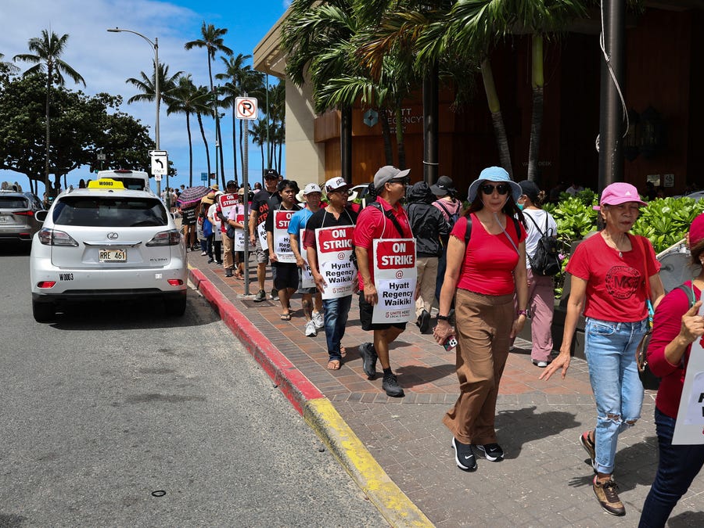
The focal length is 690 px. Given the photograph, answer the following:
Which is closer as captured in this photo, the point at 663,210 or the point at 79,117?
the point at 663,210

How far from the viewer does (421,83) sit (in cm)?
1698

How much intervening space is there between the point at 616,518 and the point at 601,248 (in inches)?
55.2

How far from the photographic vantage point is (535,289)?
21.9 feet

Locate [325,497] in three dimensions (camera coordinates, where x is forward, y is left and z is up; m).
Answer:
(3.96, 0.15, -1.35)

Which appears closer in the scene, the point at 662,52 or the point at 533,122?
the point at 533,122

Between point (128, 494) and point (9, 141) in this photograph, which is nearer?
point (128, 494)

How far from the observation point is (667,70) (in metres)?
17.2

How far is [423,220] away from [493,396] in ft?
12.3

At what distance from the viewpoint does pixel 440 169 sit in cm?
2465

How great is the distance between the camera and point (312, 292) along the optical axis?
26.5ft

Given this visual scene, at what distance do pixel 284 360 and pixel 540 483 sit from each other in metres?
3.26

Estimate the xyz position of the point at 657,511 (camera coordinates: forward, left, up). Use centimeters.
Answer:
(283, -127, -103)

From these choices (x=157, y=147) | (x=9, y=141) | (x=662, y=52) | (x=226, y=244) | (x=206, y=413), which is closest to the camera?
(x=206, y=413)

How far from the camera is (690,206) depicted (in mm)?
6471

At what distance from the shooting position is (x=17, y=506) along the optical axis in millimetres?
3813

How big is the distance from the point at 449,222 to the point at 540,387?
106 inches

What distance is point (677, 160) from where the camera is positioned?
17.1m

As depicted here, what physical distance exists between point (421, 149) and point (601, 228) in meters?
19.7

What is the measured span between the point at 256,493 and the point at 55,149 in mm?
57377

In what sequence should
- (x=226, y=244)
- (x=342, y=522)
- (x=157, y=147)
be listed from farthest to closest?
(x=157, y=147) > (x=226, y=244) > (x=342, y=522)

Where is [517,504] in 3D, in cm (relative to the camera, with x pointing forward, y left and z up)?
(366, -89, -129)

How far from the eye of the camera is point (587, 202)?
9203mm
